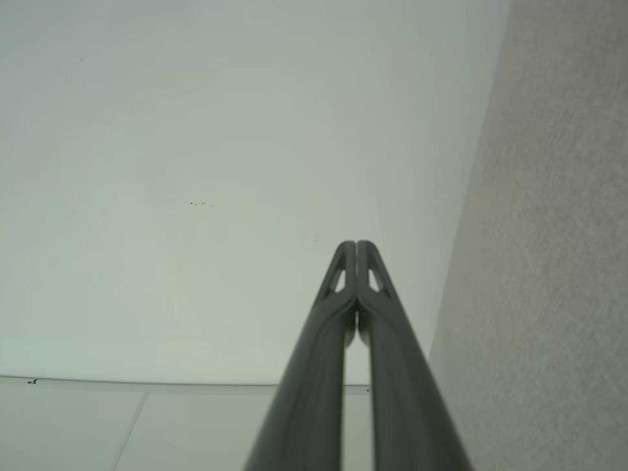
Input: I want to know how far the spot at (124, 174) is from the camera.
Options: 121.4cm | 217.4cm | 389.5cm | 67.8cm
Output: 67.8cm
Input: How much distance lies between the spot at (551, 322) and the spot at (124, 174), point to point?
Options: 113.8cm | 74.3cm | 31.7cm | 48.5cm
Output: 74.3cm
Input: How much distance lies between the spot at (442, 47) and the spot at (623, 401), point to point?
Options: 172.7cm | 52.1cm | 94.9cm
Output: 52.1cm
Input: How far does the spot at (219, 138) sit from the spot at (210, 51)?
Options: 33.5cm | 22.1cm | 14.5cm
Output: 14.5cm
